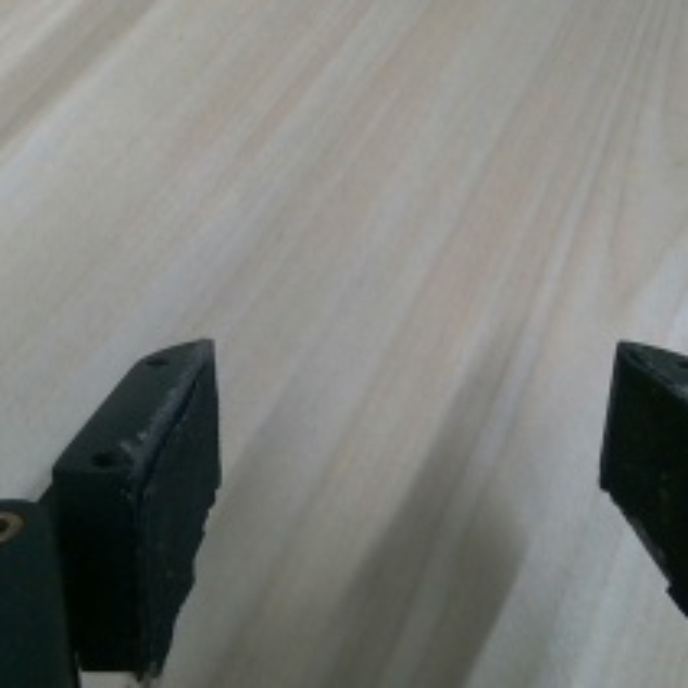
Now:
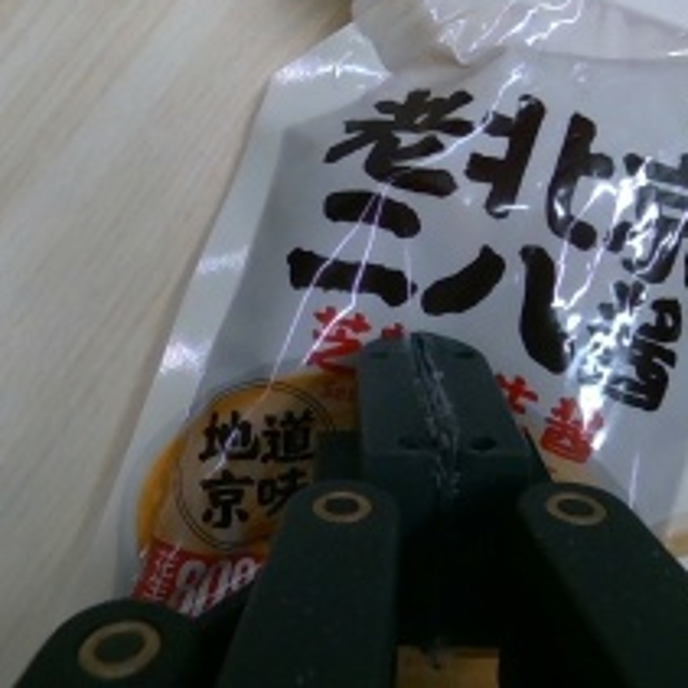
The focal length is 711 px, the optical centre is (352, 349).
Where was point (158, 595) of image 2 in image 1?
out of view
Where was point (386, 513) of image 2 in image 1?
on the gripper
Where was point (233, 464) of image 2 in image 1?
out of view
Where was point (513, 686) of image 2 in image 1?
on the gripper
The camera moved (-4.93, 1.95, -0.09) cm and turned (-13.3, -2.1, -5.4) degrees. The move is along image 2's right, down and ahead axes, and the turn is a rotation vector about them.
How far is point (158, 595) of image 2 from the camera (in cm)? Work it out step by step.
In image 1: out of view, so can't triangulate
Estimated depth ≈ 8.7 cm
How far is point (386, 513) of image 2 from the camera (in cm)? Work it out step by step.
In image 1: it moves with the camera, so can't triangulate
Estimated depth ≈ 6.8 cm
